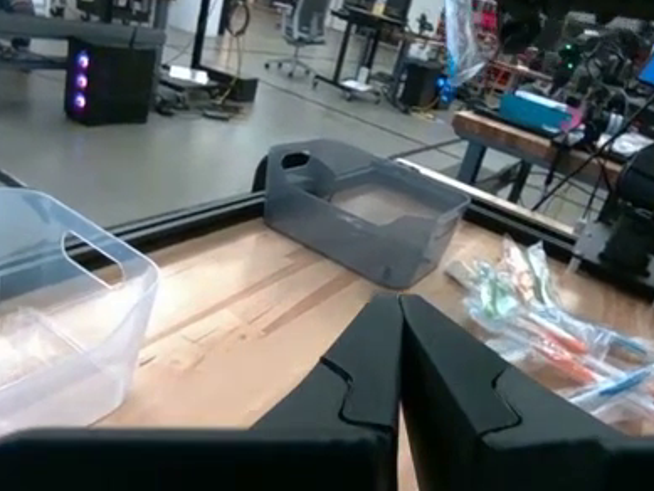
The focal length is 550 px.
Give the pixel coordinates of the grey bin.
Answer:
(369, 217)

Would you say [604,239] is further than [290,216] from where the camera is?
Yes

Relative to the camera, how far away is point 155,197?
2.744 metres

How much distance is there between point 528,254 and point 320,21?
4.975 m

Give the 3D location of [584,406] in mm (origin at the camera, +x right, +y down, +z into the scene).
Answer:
(188, 117, 392)

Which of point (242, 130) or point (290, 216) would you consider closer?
point (290, 216)

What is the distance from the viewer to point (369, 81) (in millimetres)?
5345

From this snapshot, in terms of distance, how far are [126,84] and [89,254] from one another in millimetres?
3402

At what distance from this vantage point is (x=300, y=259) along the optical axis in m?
0.539

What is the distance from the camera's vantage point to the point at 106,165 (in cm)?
294.4

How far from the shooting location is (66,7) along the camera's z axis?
345.6 cm

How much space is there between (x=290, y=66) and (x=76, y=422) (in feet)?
18.061

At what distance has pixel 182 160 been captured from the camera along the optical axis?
3302 mm

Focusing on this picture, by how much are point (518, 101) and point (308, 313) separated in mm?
1959

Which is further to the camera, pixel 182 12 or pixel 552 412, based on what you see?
pixel 182 12

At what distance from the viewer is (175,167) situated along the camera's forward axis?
10.359 feet

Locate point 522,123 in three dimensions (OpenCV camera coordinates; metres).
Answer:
(0.731, -0.457, 2.005)

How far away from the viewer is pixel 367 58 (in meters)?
5.129
